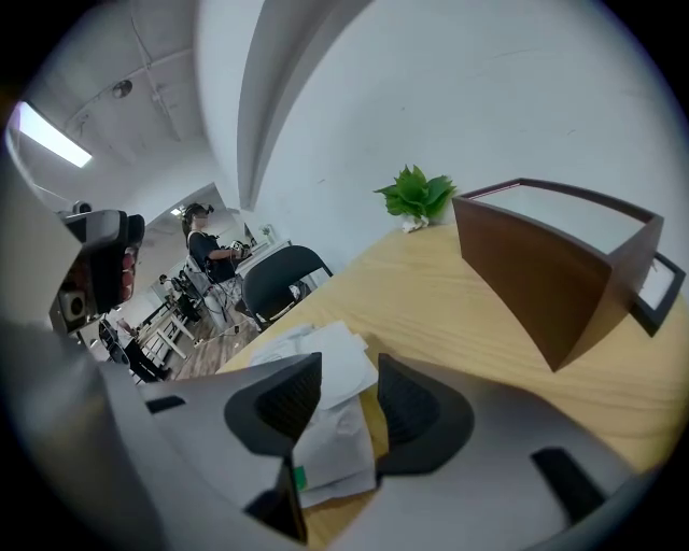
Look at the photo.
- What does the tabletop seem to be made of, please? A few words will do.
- Light-coloured wood
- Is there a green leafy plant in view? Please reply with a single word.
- Yes
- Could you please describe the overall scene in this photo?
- A gripper with dark-tipped fingers is reaching over a light wooden table that holds crumpled white cloth or paper, a brown open box and a green leafy plant. A plain white wall rises behind the table. To the left, the room stretches away, with a black chair and people seated in the background.
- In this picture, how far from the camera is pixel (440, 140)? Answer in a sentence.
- The camera sees pixel (440, 140) at a depth of 26.1 cm.
